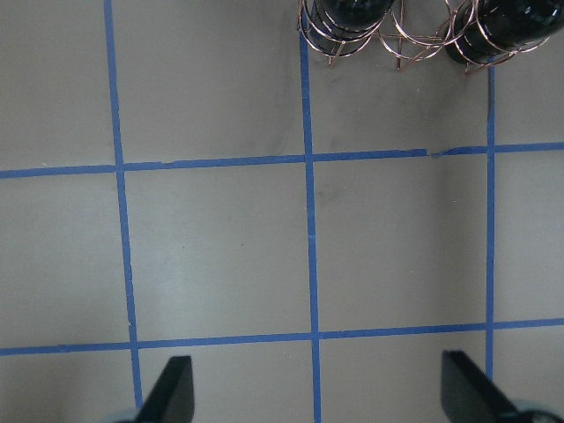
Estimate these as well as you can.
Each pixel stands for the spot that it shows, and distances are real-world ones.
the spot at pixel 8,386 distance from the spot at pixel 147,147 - 38.0 cm
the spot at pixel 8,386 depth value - 55.0 cm
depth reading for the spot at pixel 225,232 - 53.3 cm
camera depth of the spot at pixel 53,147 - 51.9 cm
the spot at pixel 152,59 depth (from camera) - 51.0 cm
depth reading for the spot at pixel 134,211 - 52.9 cm
